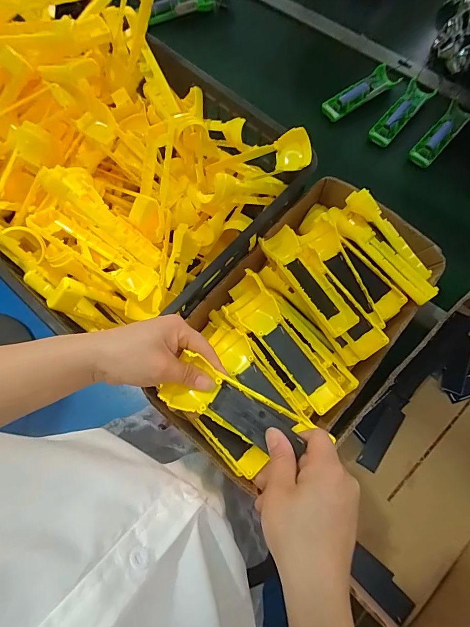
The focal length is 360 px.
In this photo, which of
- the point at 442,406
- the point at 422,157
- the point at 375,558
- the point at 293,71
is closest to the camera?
the point at 375,558

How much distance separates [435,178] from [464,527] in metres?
0.584

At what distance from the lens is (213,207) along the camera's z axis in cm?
48.3

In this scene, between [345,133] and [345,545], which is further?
[345,133]

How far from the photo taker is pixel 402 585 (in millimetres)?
444

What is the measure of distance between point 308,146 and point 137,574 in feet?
1.633

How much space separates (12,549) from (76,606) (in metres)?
0.042

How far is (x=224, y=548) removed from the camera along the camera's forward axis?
27.8 cm

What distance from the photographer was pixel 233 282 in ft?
1.662

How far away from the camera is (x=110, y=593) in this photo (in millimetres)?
189

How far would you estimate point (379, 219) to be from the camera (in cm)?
51.3

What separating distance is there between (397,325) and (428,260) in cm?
11.8

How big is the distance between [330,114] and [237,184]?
0.370m

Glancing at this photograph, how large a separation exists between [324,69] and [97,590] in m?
1.004

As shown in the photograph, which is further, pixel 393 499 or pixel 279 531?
pixel 393 499

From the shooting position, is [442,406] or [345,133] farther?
[345,133]

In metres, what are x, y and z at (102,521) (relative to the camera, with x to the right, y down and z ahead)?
(-0.079, 0.124, 0.213)

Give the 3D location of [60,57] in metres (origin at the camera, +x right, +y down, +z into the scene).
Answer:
(-0.244, -0.357, 0.501)

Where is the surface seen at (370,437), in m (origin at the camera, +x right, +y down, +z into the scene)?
(0.192, 0.174, 0.506)

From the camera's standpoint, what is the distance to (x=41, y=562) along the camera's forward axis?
18.0 cm

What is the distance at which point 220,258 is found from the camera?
449 millimetres

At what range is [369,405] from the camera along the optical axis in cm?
45.2

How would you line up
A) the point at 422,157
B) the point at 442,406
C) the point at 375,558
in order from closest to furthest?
the point at 375,558 → the point at 442,406 → the point at 422,157
